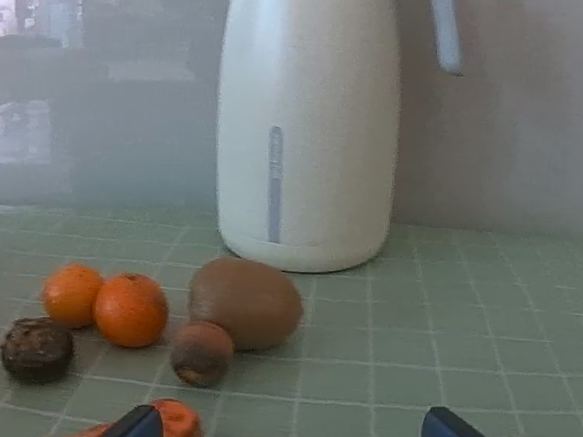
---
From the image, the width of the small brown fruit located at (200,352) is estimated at 3.1 cm.
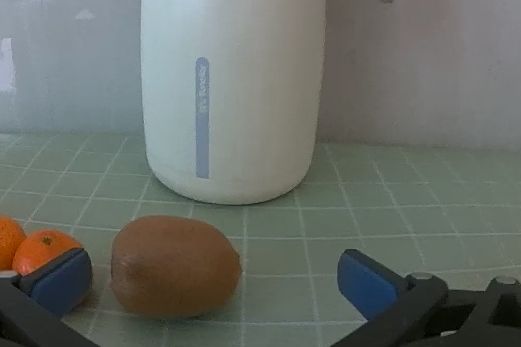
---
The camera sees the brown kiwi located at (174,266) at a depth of 16.6 cm.
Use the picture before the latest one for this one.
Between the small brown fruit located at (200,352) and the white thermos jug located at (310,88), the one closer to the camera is the small brown fruit.
